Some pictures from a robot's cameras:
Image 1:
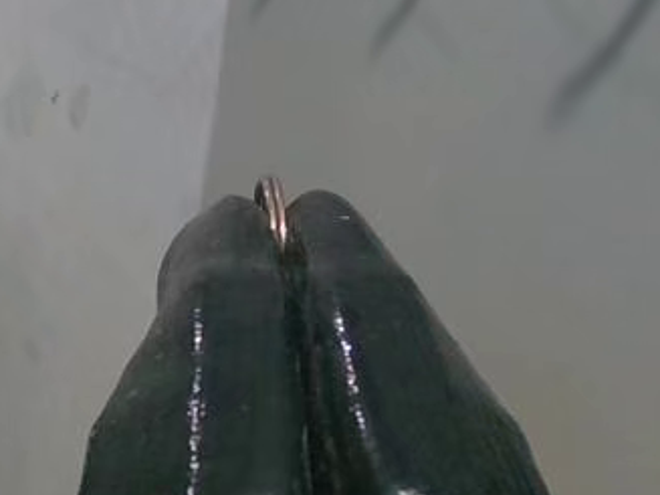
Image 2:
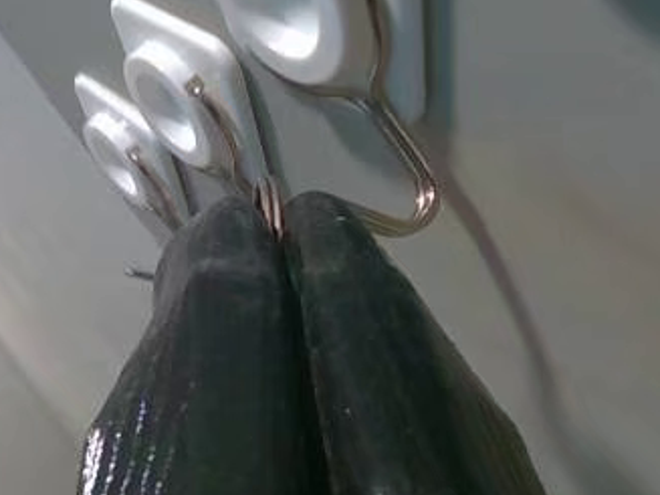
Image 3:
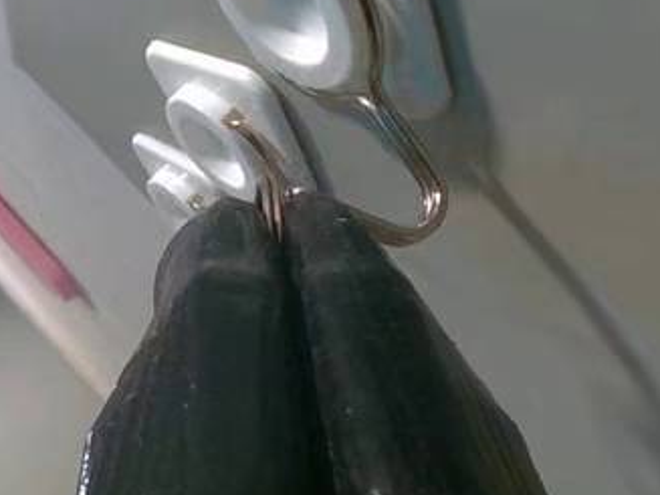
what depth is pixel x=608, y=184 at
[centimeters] Approx. 10.6 cm
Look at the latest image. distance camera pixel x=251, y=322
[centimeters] Approx. 6.7 cm
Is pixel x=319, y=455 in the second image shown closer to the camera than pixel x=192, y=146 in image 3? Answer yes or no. Yes
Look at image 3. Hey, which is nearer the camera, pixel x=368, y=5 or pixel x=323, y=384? Pixel x=323, y=384
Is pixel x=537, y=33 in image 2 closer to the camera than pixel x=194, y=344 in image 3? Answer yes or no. No
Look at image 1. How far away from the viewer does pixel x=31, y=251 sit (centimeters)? Approx. 52.6 cm
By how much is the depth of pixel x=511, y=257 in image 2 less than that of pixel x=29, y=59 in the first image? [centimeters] 36.5 cm
